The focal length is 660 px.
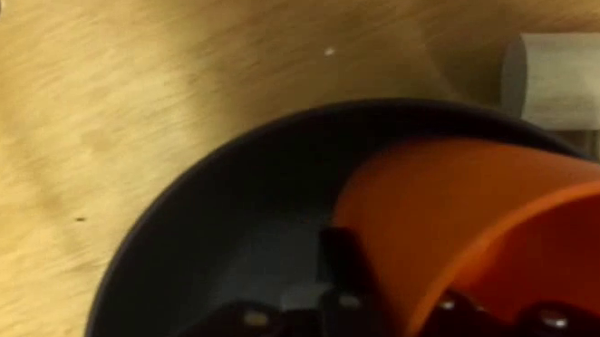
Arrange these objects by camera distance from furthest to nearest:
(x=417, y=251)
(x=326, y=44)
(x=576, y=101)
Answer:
(x=326, y=44), (x=576, y=101), (x=417, y=251)

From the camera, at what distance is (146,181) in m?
0.255

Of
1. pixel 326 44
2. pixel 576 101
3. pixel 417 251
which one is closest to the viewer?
pixel 417 251

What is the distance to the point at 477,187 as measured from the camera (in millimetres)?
140

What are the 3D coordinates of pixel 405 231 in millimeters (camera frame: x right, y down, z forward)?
(23, 14, 146)

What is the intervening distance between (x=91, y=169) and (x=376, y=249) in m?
0.144

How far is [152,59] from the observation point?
0.250m

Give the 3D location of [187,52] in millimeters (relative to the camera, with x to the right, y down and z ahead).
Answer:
(-43, -44, 249)

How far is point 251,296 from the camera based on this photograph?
233 mm

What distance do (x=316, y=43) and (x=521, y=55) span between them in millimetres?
71

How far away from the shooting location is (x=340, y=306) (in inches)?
4.93

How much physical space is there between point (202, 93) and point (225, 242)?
0.201ft

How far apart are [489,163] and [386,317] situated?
42 millimetres

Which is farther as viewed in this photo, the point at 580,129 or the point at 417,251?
the point at 580,129

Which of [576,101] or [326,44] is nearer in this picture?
[576,101]

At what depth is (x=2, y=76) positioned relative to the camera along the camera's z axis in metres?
0.252

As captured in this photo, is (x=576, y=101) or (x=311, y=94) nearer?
(x=576, y=101)

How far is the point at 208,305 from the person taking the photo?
0.228 metres

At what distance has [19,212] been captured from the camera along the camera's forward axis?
258mm

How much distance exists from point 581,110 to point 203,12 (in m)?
0.132

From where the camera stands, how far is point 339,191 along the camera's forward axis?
22.3cm

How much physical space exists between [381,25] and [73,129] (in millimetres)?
122

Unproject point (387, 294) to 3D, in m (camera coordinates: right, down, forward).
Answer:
(0.017, 0.026, 0.136)
